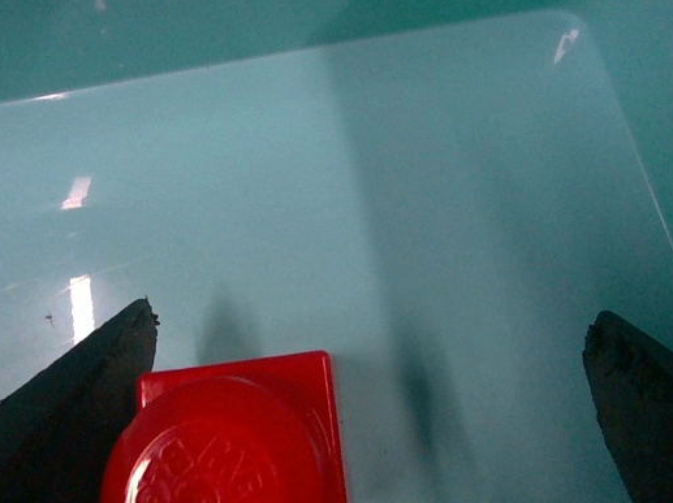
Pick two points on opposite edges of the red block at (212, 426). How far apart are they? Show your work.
Physical size: about 2.9 cm
Endpoints: (128, 426), (337, 426)
Size in the image = 337 - 128 = 209 px
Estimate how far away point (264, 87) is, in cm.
13.7
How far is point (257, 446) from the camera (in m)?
0.064
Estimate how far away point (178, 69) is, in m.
0.138
